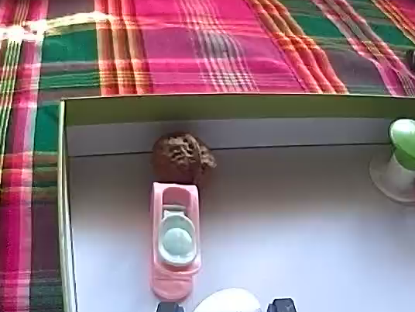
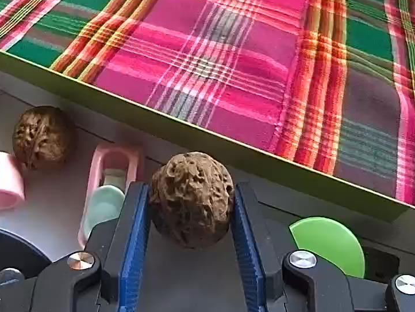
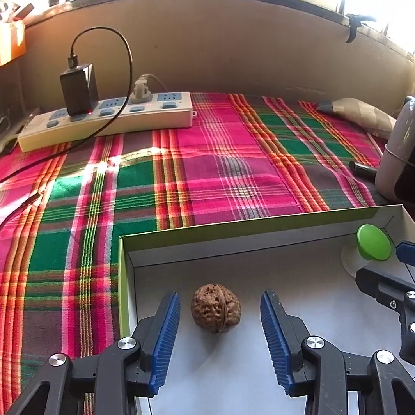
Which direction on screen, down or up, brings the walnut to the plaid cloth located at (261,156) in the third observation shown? up
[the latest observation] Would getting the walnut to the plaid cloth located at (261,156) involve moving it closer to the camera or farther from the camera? farther
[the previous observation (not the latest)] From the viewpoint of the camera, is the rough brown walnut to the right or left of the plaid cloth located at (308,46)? left
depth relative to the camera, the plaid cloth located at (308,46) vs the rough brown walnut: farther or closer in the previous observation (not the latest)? farther
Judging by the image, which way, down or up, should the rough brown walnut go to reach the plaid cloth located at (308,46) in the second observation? up
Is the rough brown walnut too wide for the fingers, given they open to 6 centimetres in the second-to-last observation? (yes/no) no
